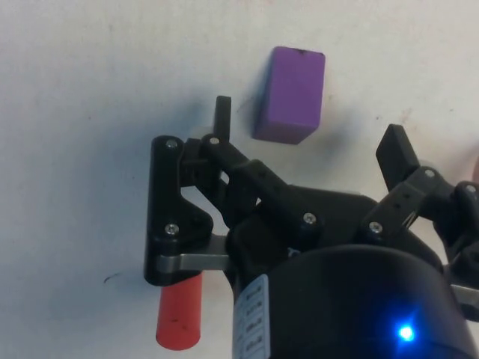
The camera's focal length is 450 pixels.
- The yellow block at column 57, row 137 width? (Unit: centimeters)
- This image doesn't seem to have a yellow block in it.
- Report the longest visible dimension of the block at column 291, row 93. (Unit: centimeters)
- Estimated 5.6 centimetres.
